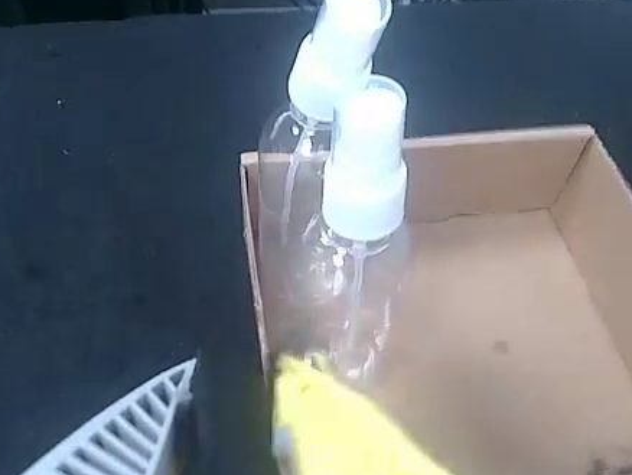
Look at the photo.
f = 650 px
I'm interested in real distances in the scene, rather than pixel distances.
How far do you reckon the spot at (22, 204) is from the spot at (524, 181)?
9.3 inches
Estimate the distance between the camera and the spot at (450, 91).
14.7 inches
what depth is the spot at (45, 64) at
14.3 inches
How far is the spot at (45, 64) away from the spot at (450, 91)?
9.0 inches
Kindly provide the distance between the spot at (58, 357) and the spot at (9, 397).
1.0 inches
